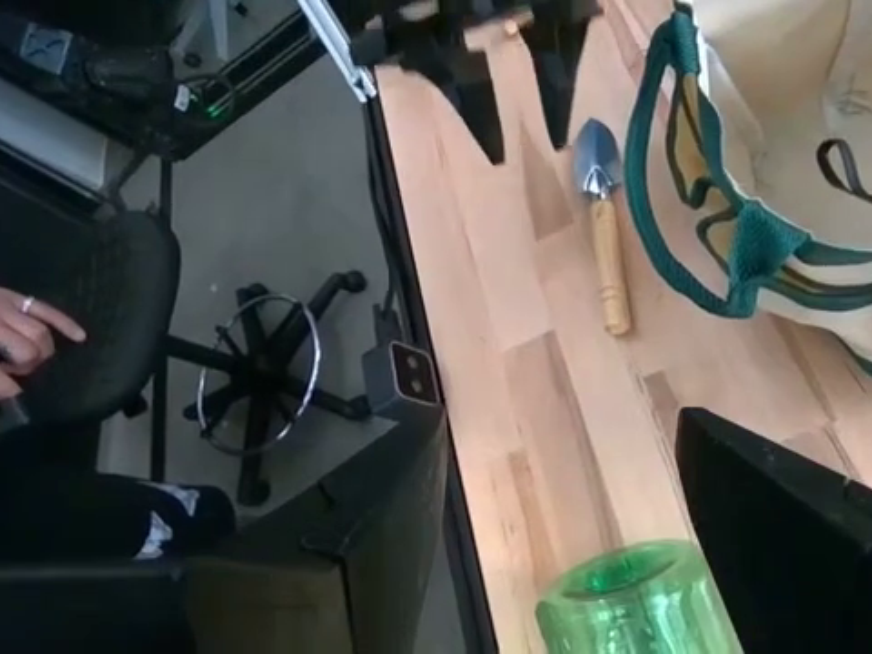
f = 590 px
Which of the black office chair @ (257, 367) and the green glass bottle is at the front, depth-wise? The green glass bottle
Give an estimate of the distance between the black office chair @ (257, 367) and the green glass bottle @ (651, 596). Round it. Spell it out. One hundred fifty-four centimetres
